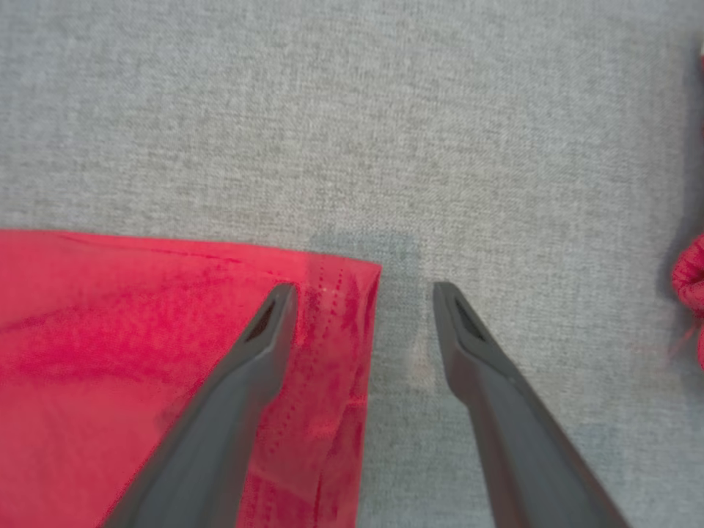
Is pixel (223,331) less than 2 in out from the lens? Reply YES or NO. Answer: NO
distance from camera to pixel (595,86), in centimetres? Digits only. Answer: 12.1
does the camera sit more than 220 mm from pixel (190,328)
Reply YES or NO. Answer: NO
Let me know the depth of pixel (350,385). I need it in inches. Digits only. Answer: 4.3
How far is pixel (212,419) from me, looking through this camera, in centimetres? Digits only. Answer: 6.5
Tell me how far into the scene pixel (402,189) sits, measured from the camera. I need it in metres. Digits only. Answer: 0.113
